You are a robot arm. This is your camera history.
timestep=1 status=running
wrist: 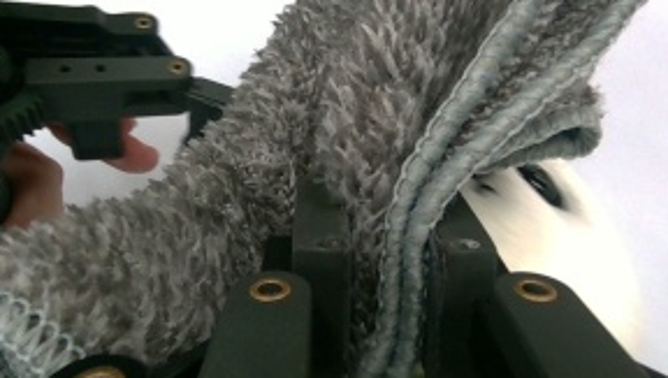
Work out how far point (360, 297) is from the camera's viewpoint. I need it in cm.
8.5
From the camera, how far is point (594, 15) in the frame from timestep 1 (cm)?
7.7
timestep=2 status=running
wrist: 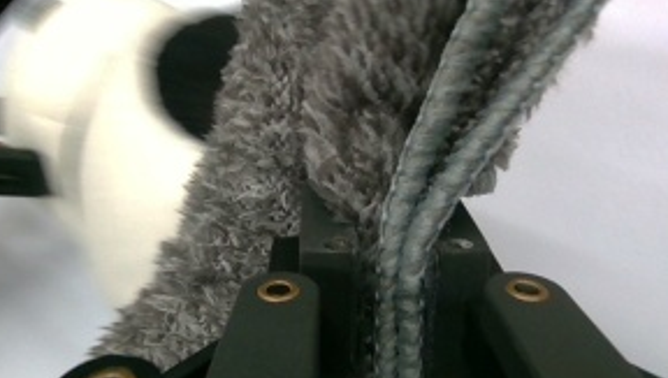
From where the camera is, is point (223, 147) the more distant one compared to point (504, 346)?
yes
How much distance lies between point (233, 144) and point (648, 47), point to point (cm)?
23.7
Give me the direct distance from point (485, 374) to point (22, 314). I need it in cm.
34.7
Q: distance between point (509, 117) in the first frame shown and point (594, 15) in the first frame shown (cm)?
2.1
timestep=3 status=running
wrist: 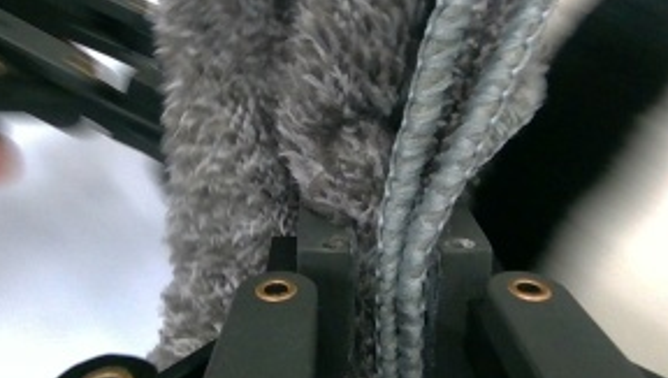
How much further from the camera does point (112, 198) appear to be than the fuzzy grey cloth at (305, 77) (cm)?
16.1
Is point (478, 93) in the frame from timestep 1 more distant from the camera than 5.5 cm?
yes
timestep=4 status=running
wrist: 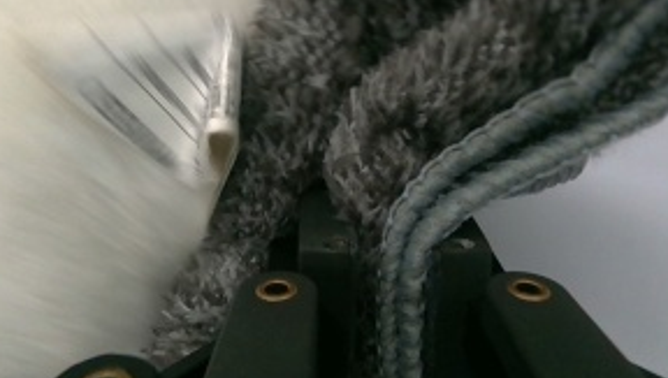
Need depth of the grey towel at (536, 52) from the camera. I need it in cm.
7.3
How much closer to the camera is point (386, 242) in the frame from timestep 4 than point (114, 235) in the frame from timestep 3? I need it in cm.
15.7
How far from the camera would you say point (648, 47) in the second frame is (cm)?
25.4
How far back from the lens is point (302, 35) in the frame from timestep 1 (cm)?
9.4
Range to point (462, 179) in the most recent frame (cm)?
7.8
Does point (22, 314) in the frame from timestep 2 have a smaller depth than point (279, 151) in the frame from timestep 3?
no
